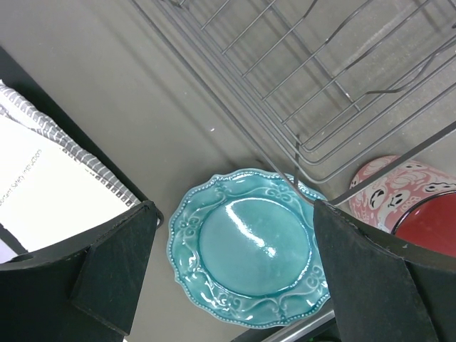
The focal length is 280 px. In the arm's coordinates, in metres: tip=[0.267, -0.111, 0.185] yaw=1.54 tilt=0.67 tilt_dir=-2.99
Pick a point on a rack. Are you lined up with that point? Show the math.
Rack: at (339, 82)
Spot straight below the gripper: (258, 157)
Offset right in the image ≈ 0.083 m
Offset up in the image ≈ 0.078 m
Image right, in the arm's axes = (cos(yaw), sin(yaw)) = (cos(1.54), sin(1.54)) = (0.031, 1.000)
Image up, in the arm's axes = (-sin(yaw), cos(yaw)) = (-1.000, 0.031)
Move = offset right * image right + offset up * image up = 0.083 * (0.031, 1.000) + 0.078 * (-1.000, 0.031) = (-0.075, 0.085) m
New position = tip + move = (0.267, -0.111) + (-0.075, 0.085) = (0.192, -0.026) m
Length of the move = sqrt((-0.075)^2 + 0.085^2) = 0.113 m
Lined up (within 0.02 m)? 0.113 >= 0.02, so no
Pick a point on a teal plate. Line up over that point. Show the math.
Teal plate: at (244, 256)
Spot straight below the gripper: (258, 157)
Offset right in the image ≈ -0.015 m
Offset up in the image ≈ -0.123 m
Image right, in the arm's axes = (cos(yaw), sin(yaw)) = (cos(1.54), sin(1.54)) = (0.031, 1.000)
Image up, in the arm's axes = (-sin(yaw), cos(yaw)) = (-1.000, 0.031)
Move = offset right * image right + offset up * image up = -0.015 * (0.031, 1.000) + (-0.123) * (-1.000, 0.031) = (0.123, -0.019) m
New position = tip + move = (0.267, -0.111) + (0.123, -0.019) = (0.390, -0.130) m
Length of the move = sqrt(0.123^2 + (-0.019)^2) = 0.124 m
Already lined up (within 0.02 m)? 0.124 >= 0.02, so no
